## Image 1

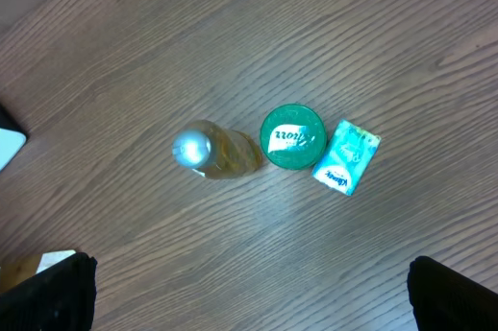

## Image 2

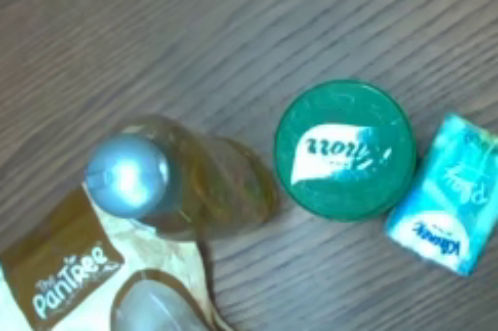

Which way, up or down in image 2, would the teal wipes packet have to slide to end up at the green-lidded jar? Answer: up
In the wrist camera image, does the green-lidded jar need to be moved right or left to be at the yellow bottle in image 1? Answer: left
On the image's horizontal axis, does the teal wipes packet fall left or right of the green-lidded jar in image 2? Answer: right
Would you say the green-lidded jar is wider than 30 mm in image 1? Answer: yes
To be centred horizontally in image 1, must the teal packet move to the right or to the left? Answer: left
